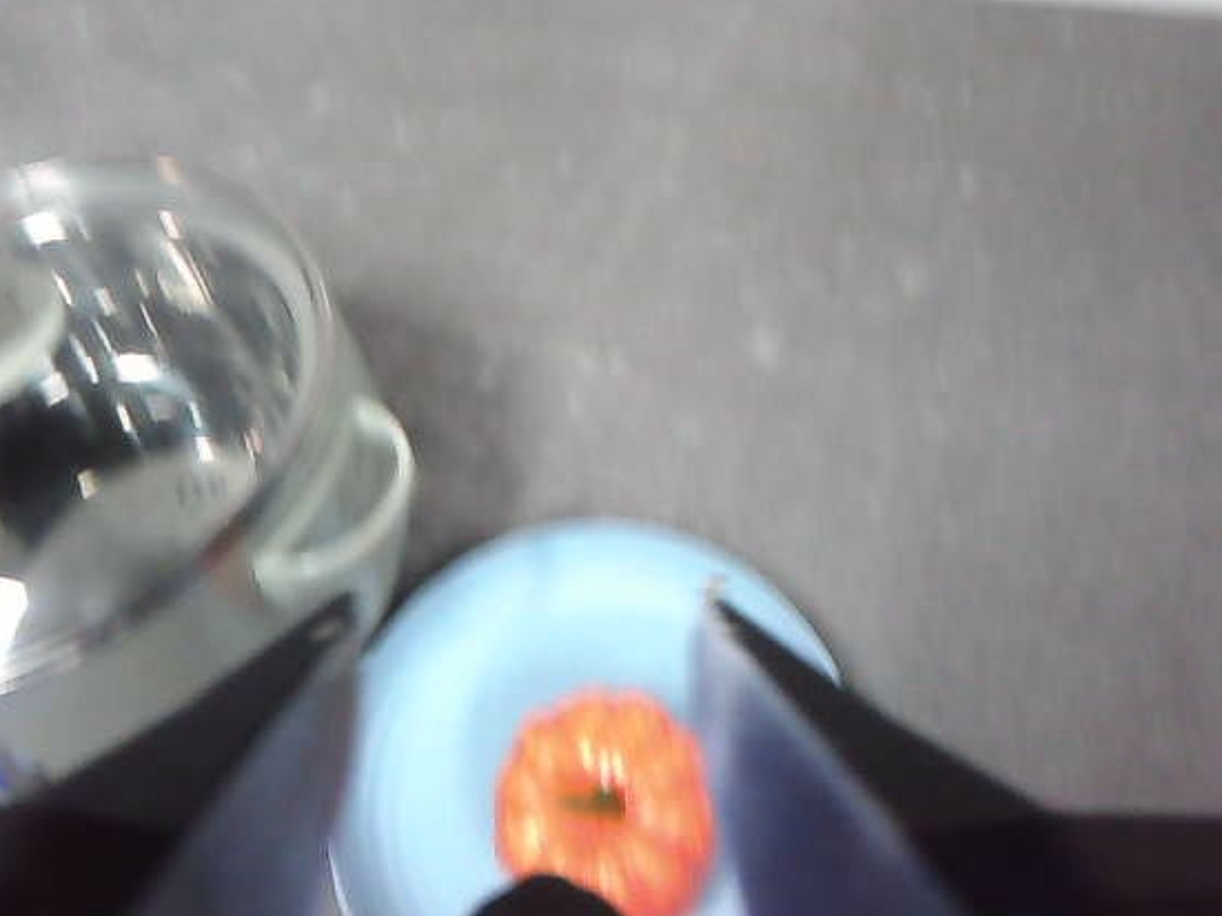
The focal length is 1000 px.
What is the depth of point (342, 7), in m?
0.763
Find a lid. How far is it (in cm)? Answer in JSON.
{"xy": [7, 528], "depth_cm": 44.9}
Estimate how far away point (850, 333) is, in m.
0.509
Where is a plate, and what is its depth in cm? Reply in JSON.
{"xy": [553, 611], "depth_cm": 43.2}
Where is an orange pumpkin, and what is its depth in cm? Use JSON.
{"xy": [604, 799], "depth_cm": 33.0}
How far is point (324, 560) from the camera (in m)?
0.328
